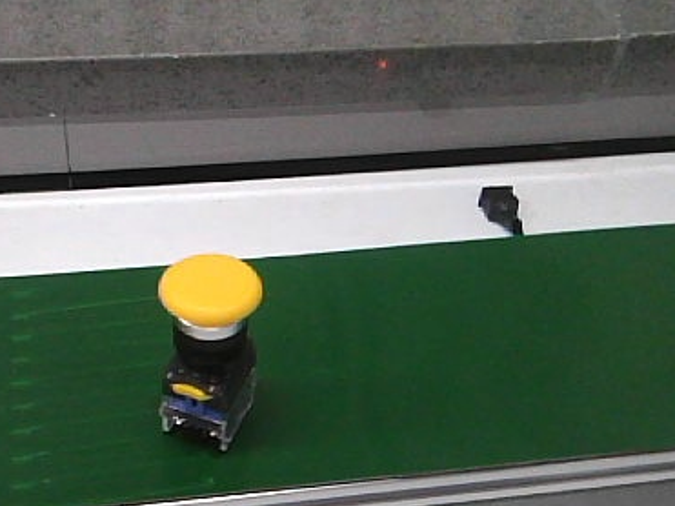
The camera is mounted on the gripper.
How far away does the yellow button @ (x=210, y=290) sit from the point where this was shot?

32.5 cm

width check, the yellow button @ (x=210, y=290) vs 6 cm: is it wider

no

